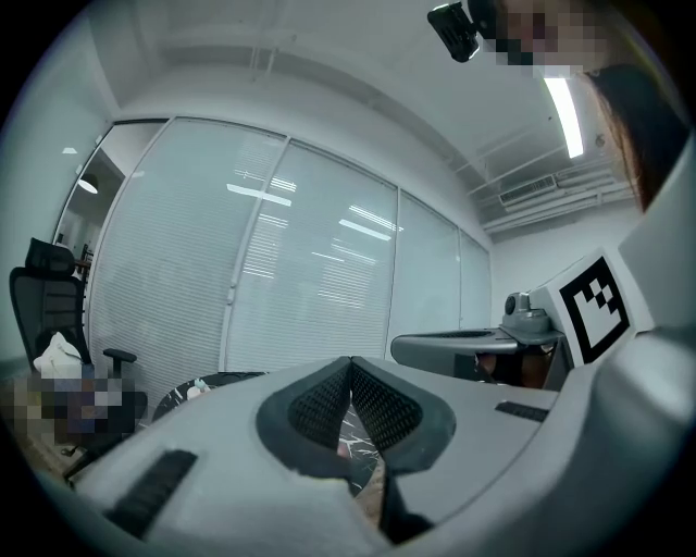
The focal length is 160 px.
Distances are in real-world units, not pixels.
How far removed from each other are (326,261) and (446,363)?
100.7 centimetres

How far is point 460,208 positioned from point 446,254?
939 mm

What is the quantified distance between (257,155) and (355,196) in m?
0.81

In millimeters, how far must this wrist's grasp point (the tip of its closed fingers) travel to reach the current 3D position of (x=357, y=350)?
1074

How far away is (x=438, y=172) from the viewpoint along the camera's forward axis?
6.138 feet

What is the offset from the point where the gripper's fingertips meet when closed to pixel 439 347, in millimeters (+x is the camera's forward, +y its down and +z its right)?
(-8, -4, 56)

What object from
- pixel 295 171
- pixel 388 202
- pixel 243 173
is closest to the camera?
pixel 243 173

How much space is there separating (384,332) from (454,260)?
124.6 centimetres

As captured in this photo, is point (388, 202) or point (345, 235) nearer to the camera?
point (345, 235)

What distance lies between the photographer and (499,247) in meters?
2.30

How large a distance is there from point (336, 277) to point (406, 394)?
102.5 cm

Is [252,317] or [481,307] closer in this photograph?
[252,317]

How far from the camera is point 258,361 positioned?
81.2cm

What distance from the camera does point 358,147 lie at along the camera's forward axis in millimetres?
1322

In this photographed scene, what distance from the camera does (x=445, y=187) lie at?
1.88m

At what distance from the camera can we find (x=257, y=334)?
0.83 meters

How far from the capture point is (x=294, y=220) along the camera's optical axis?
1007 millimetres

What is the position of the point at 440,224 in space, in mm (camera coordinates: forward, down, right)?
(1690, -602, 1059)

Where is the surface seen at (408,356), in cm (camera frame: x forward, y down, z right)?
(12.2, 6.5, 4.9)

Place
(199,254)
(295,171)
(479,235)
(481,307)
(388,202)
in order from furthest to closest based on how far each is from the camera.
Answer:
(479,235) → (481,307) → (388,202) → (295,171) → (199,254)

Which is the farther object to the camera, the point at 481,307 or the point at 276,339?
the point at 481,307

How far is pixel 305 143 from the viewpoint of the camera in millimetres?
1090

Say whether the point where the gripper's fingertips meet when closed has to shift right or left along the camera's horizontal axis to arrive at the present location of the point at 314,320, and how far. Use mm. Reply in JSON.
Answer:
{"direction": "left", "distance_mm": 217}

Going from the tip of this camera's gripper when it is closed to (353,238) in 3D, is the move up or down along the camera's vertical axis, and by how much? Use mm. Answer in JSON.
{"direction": "up", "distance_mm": 333}

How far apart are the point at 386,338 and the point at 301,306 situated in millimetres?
684

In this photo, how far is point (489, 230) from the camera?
7.384 ft

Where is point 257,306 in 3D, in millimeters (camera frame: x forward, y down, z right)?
(855, 166, -519)
